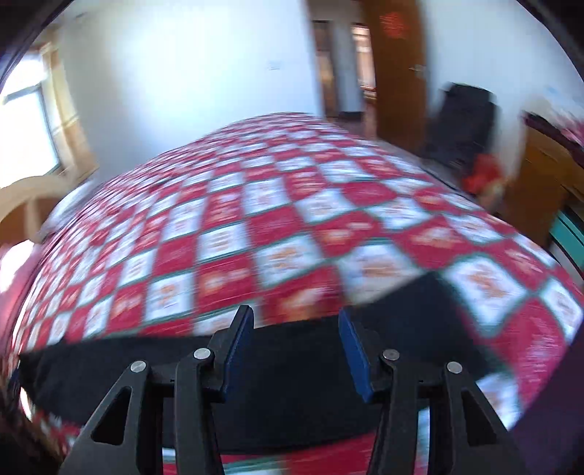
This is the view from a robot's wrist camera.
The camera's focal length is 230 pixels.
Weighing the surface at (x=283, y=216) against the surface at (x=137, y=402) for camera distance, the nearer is the surface at (x=137, y=402).
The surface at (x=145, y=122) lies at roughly 1.6 meters from the camera.
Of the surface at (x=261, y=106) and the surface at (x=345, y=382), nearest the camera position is the surface at (x=345, y=382).
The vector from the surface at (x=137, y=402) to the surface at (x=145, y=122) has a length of 2.6 meters.
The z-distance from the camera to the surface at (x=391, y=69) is 1.7 meters.
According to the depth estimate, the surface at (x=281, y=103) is 2.0 meters from the camera.
